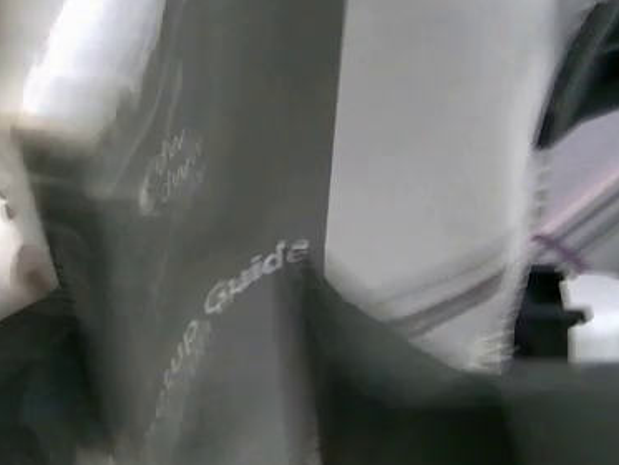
[request] In terms of distance to the camera, which is greater: point (123, 269) or point (259, 161)?
[reply] point (259, 161)
[request] Who is nearer to the camera, point (583, 140) or point (97, 364)?
[reply] point (97, 364)
[request] From where this photo was taken, how far away is point (445, 430)? A rough figure will do.
[reply] 46 millimeters
[request] Estimate the camera's range to point (543, 319). A rough figure will do.
[reply] 379 millimeters
